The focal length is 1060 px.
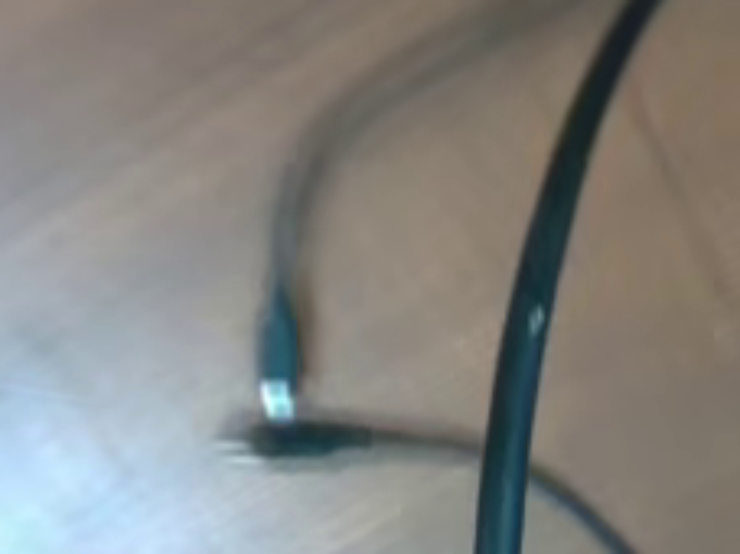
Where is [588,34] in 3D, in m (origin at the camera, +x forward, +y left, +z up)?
(0.330, -0.069, 0.076)

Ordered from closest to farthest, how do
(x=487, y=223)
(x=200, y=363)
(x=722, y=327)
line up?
(x=722, y=327) < (x=487, y=223) < (x=200, y=363)

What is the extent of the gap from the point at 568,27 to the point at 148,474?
0.20 m

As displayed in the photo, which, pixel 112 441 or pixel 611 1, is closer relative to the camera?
pixel 611 1

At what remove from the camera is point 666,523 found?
0.32 metres

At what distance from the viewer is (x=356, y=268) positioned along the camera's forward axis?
350 mm

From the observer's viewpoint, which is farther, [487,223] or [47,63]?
[47,63]

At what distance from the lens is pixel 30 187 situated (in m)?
0.39

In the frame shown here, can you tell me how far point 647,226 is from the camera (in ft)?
1.06

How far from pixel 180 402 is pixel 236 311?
3.7 centimetres

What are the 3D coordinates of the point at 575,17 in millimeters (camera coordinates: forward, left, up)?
(331, -65, 81)

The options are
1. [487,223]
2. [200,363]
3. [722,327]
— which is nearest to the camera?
[722,327]

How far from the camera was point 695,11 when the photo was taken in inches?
12.61

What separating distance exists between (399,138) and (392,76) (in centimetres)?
2.0

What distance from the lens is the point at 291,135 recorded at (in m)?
0.36

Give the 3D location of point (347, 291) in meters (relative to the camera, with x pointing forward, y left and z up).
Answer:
(0.350, 0.006, -0.005)

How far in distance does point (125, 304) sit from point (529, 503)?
6.04 inches

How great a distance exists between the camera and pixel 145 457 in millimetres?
370

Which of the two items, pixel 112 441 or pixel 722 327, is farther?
pixel 112 441

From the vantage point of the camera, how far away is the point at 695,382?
316 mm

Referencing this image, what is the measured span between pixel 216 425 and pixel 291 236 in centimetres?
6.9

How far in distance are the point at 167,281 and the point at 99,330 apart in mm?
31

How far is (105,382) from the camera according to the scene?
37.5cm
